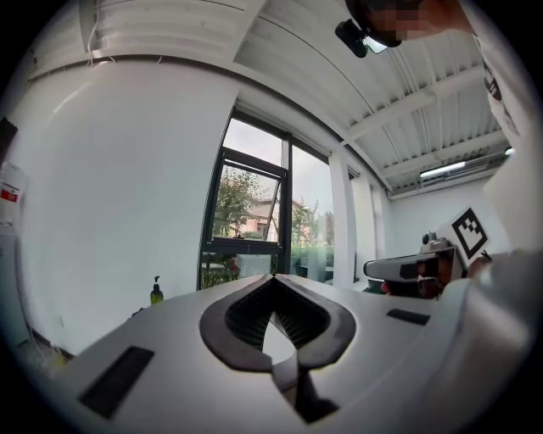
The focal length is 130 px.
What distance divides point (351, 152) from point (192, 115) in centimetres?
247.1

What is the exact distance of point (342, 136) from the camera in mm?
1629

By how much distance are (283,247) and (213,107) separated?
55.24 inches

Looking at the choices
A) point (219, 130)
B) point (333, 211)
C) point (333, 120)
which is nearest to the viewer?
point (219, 130)

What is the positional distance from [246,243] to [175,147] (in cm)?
88.4

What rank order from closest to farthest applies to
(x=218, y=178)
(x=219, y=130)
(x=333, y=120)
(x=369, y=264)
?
(x=369, y=264) → (x=219, y=130) → (x=218, y=178) → (x=333, y=120)

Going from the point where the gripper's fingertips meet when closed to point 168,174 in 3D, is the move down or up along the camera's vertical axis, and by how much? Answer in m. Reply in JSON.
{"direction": "up", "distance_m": 0.286}

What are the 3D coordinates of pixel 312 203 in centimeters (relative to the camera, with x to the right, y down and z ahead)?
(56.1, -15.2, 172.7)

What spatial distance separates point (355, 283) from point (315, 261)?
106.5 centimetres

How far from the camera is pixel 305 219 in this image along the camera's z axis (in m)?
1.597

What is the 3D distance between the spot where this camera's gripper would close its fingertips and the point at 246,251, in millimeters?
996

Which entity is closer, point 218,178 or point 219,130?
point 219,130

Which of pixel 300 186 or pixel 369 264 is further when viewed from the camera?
pixel 300 186

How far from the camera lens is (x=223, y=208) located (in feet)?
3.533

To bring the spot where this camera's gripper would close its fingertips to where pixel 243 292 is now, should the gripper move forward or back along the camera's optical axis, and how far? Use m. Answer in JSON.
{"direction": "back", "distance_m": 0.030}

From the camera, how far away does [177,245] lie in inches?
23.06

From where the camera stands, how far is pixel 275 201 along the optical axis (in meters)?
1.375

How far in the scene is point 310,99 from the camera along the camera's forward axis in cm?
124.6

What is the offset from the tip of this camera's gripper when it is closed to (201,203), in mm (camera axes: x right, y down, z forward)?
(-419, -112, 582)

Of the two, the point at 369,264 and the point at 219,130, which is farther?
the point at 219,130

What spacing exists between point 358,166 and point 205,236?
2714mm

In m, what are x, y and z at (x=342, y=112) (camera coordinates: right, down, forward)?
(1.001, -1.454, 1.409)

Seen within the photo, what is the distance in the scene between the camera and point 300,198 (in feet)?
5.294

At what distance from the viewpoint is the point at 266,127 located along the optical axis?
1452 mm

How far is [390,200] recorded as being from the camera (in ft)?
10.695

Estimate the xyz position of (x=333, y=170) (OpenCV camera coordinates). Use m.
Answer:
(0.934, -0.664, 1.810)

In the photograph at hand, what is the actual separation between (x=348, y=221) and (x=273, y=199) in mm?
1021
